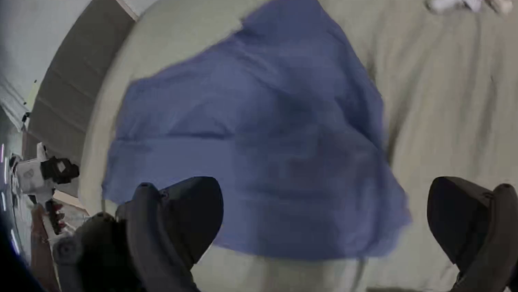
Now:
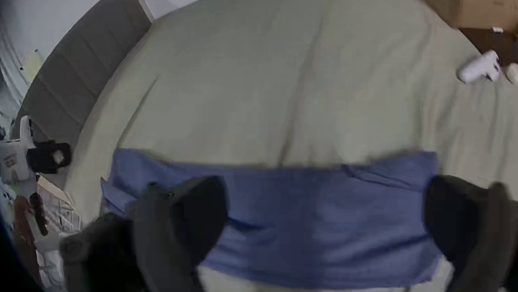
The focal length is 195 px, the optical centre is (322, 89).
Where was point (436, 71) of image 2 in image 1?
[400, 4]
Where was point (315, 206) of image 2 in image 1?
[254, 162]
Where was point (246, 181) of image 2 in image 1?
[200, 143]
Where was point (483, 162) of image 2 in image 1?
[462, 104]
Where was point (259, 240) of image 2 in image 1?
hidden
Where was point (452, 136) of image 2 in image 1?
[417, 73]
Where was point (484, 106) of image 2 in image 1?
[463, 37]
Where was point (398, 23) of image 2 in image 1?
out of view
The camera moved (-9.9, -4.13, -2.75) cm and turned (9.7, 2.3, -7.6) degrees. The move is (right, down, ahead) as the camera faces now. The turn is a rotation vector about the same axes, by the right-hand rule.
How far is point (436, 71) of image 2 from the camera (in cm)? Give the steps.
In image 1: (400, 4)
Lens distortion: too large to triangulate
Depth: about 37.1 cm
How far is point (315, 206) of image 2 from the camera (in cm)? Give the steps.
In image 1: (254, 162)
Lens distortion: too large to triangulate
Depth: about 23.4 cm
